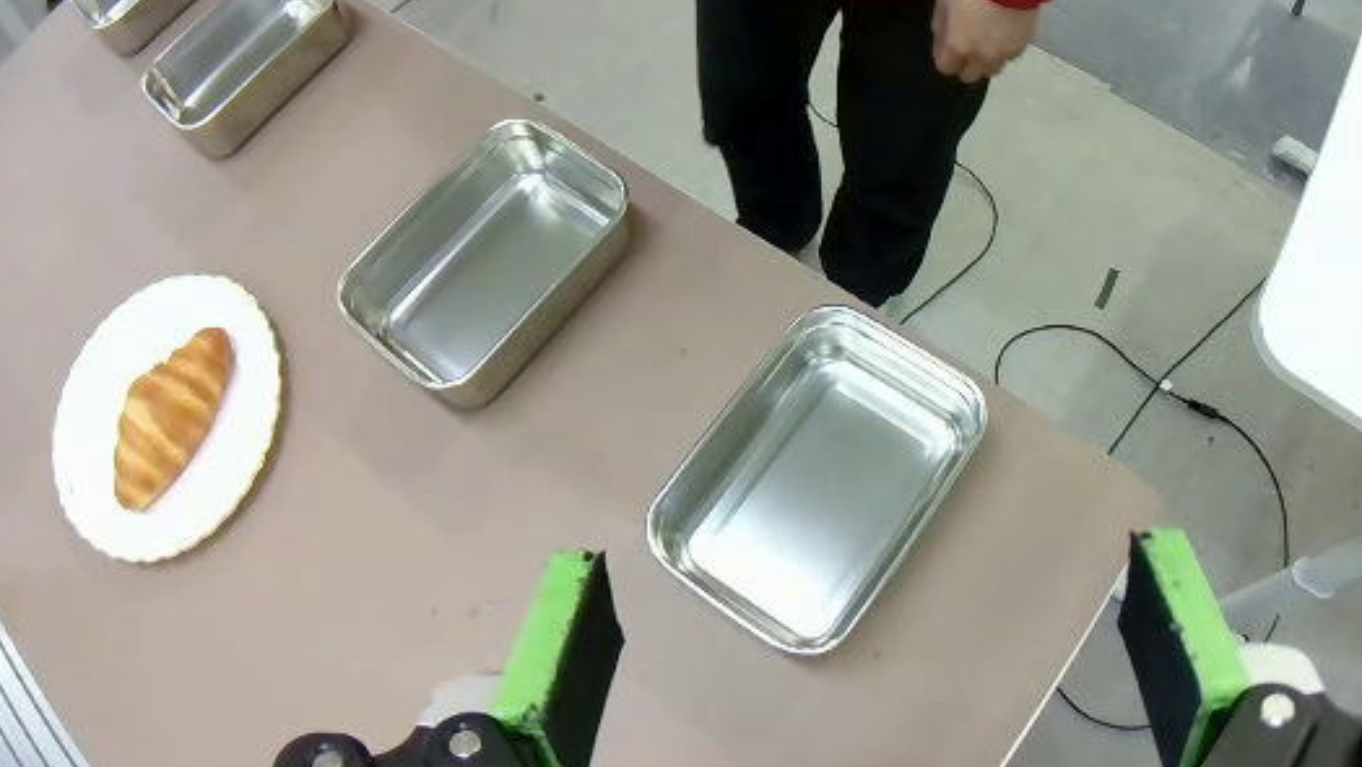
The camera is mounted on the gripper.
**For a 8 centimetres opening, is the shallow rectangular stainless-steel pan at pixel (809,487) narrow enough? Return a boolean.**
False

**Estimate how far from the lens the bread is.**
53.1 centimetres.

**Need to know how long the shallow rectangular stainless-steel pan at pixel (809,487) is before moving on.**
18.9 centimetres.

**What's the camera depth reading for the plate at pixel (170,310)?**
59.7 centimetres.

